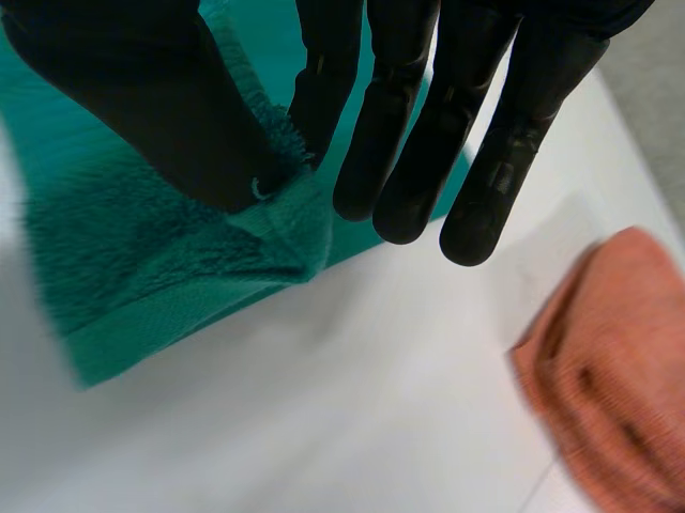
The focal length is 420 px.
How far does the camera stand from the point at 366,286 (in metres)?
0.229

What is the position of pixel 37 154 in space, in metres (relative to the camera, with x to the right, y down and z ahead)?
(-0.115, -0.038, 0.160)

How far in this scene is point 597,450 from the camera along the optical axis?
0.255m

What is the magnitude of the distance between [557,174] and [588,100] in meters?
0.184

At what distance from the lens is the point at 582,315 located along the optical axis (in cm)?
26.9

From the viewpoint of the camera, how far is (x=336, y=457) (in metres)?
0.189

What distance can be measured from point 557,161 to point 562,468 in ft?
0.898

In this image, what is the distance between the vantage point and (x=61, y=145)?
0.537 feet

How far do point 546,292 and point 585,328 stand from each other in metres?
0.069

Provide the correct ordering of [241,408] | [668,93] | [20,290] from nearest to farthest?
1. [20,290]
2. [241,408]
3. [668,93]

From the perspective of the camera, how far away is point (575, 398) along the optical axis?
0.248 meters

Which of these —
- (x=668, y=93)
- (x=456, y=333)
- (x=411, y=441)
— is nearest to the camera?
(x=411, y=441)

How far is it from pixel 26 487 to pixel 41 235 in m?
0.083

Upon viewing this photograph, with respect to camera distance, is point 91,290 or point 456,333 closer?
point 91,290

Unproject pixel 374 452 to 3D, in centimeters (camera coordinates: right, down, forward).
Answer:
(1.7, 9.6, 20.1)

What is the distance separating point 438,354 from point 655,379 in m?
0.140

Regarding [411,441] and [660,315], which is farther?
[660,315]

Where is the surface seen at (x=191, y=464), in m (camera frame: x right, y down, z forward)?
(-0.055, 0.079, 0.157)

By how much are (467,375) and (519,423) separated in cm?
5.2

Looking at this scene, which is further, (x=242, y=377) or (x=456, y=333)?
(x=456, y=333)

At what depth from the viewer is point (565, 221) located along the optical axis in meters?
0.378

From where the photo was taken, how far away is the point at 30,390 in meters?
0.138

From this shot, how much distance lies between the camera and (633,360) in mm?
258
